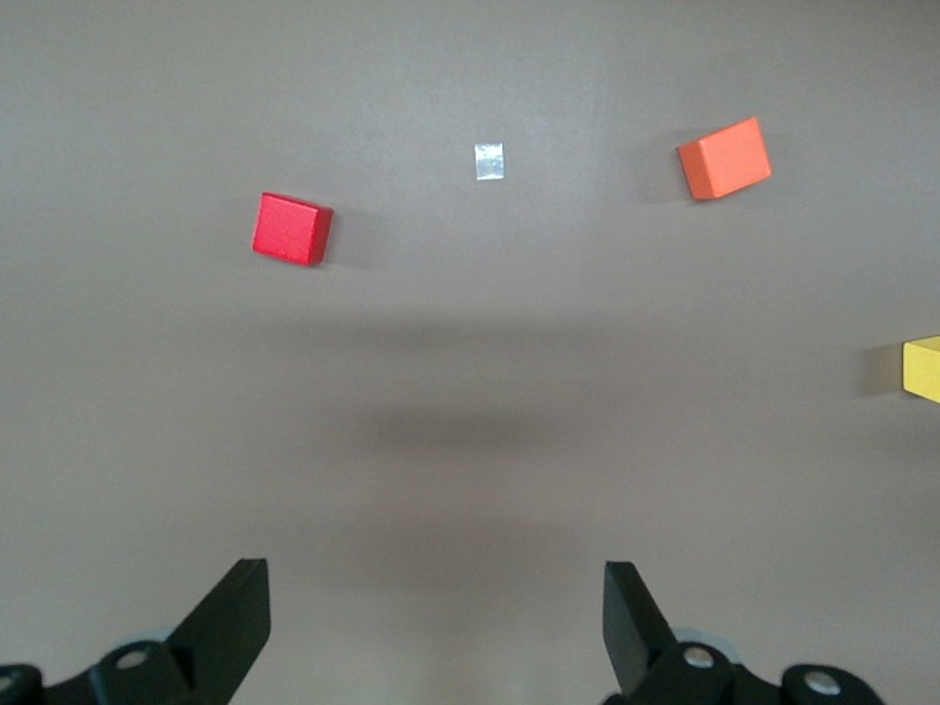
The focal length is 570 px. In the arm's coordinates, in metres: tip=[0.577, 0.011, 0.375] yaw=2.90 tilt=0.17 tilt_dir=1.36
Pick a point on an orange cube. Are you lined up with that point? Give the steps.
Orange cube: at (724, 157)
Going straight down, the gripper lands at: (460, 319)
Offset right in the picture: about 0.219 m
Offset up in the picture: about 0.136 m
Picture right, in the arm's axes = (cos(yaw), sin(yaw)) = (cos(2.90), sin(2.90)) = (-0.971, 0.239)
Picture up, in the arm's axes = (-sin(yaw), cos(yaw)) = (-0.239, -0.971)
Move = offset right * picture right + offset up * picture up = 0.219 * (-0.971, 0.239) + 0.136 * (-0.239, -0.971) = (-0.245, -0.080) m
New position = tip + move = (0.577, 0.011) + (-0.245, -0.080) = (0.332, -0.069) m
Distance to move = sqrt((-0.245)^2 + (-0.080)^2) = 0.258 m
Lined up (within 0.02 m)? 0.258 >= 0.02, so no
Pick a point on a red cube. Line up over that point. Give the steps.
Red cube: at (291, 226)
Going straight down, the gripper lands at: (460, 319)
Offset right in the picture: about -0.136 m
Offset up in the picture: about 0.089 m
Picture right, in the arm's axes = (cos(yaw), sin(yaw)) = (cos(2.90), sin(2.90)) = (-0.971, 0.239)
Picture up, in the arm's axes = (-sin(yaw), cos(yaw)) = (-0.239, -0.971)
Move = offset right * picture right + offset up * picture up = -0.136 * (-0.971, 0.239) + 0.089 * (-0.239, -0.971) = (0.111, -0.119) m
New position = tip + move = (0.577, 0.011) + (0.111, -0.119) = (0.688, -0.108) m
Distance to move = sqrt(0.111^2 + (-0.119)^2) = 0.163 m
Already lined up (within 0.02 m)? 0.163 >= 0.02, so no
